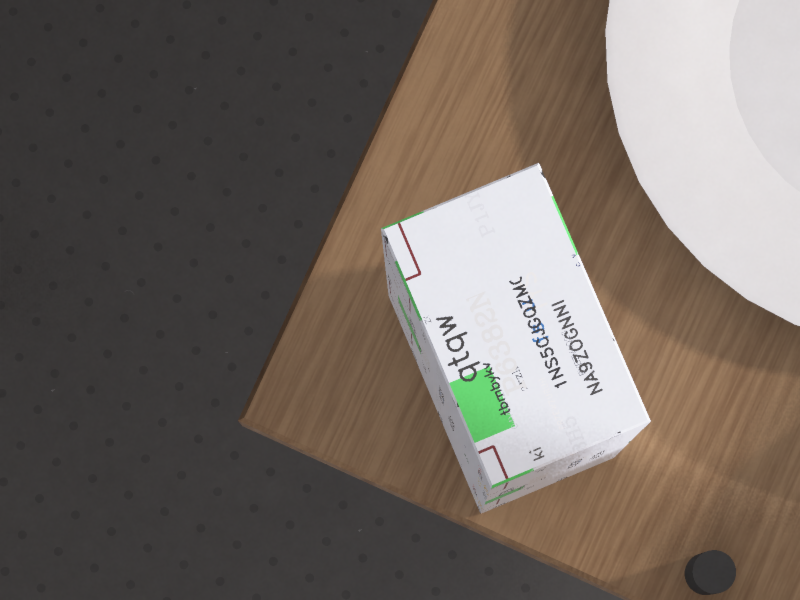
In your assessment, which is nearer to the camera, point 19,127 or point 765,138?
point 765,138

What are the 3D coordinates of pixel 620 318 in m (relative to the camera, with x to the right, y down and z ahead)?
(0.085, 0.007, 1.005)

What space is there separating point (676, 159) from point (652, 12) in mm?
58

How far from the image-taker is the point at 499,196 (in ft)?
2.76

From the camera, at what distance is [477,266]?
839 mm

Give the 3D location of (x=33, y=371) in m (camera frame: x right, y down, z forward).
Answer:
(-0.252, 0.049, 1.789)

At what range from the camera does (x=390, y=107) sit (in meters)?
1.02

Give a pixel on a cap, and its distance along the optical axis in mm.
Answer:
[710,572], 961 mm

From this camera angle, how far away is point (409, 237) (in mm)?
841

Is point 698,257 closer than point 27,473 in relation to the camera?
Yes

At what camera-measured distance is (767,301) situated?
0.98 metres

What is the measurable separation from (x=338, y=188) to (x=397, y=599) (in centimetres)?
28.6

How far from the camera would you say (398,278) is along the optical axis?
0.86 meters

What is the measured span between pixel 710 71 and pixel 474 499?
190 mm

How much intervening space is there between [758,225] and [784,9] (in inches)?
3.47

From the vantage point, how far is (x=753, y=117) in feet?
3.31

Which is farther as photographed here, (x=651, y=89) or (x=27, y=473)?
(x=27, y=473)

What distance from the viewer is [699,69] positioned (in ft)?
3.31
